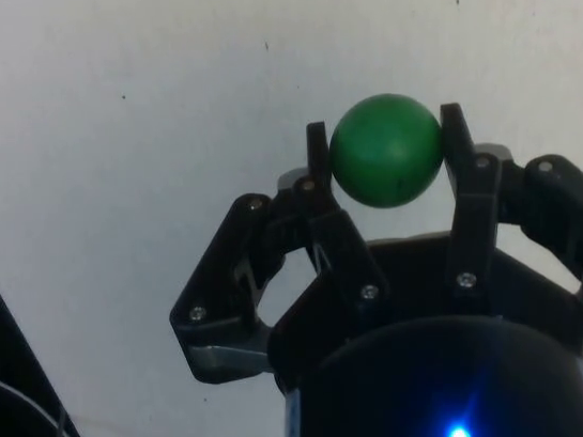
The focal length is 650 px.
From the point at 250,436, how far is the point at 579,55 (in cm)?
47.9

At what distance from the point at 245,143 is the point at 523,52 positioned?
0.202 meters

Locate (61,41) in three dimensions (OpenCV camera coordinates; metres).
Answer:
(-0.159, -0.123, 0.462)

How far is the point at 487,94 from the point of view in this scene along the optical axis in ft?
1.445

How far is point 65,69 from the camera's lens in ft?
1.556

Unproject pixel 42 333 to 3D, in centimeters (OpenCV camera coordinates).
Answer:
(-23.7, 11.0, 62.8)

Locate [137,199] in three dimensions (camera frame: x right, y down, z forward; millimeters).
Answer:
(-124, -15, 527)

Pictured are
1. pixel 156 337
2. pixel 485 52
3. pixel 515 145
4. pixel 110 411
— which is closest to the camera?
pixel 485 52

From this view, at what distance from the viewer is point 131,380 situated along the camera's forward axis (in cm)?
65.1

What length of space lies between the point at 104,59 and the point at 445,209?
27.1 cm

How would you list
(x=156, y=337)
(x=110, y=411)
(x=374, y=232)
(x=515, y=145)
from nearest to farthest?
(x=515, y=145)
(x=374, y=232)
(x=156, y=337)
(x=110, y=411)

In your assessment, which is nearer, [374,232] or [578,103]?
[578,103]

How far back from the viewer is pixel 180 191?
51.8cm

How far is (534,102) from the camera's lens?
43.9cm

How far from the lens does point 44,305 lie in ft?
1.990

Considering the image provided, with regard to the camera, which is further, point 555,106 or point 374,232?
point 374,232

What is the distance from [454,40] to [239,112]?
6.16 inches

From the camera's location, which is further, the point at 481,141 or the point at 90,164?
the point at 90,164

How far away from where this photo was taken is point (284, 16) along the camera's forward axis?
431mm

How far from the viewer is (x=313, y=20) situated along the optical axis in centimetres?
43.0

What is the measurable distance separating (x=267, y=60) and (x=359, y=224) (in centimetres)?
14.7

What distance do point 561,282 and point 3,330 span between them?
52.6cm

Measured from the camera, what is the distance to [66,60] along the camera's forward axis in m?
0.470
